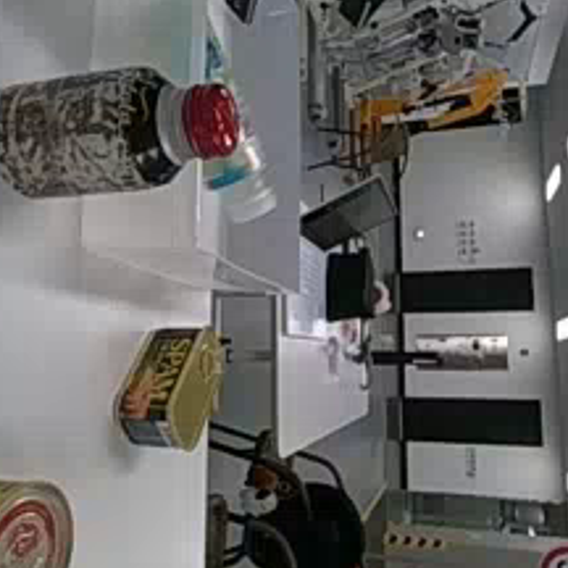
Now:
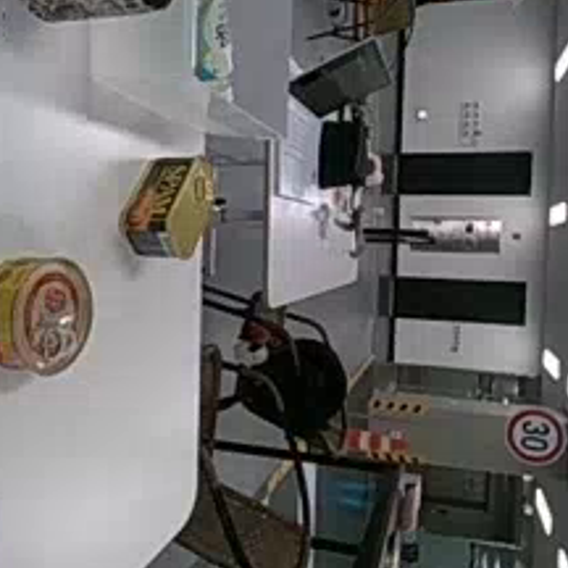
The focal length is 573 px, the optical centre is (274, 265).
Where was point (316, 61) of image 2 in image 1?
[319, 195]
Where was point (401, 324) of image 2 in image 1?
[412, 448]
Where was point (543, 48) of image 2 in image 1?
[532, 170]
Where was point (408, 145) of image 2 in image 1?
[409, 264]
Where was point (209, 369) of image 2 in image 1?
[213, 524]
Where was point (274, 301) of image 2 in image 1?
[285, 446]
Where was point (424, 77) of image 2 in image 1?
[420, 199]
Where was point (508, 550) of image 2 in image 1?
out of view
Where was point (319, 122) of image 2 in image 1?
[324, 255]
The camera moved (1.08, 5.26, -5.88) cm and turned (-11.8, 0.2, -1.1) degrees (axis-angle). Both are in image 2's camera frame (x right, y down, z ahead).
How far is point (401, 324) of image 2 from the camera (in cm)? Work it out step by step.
Same point in image 1: (412, 448)
Lens distortion: small
Without the rotation = (412, 448) rotated by (11.8, -0.2, 1.1) degrees = (402, 327)
Disparity in y = 327 - 324 = 3 px, too small to triangulate
Depth by eye ≈ 948.4 cm
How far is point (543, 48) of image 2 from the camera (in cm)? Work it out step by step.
Same point in image 1: (532, 170)
Lens distortion: small
Without the rotation = (532, 170) rotated by (11.8, -0.2, 1.1) degrees = (547, 48)
Disparity in x = 547 - 543 = 4 px, too small to triangulate
Depth by eye ≈ 790.2 cm
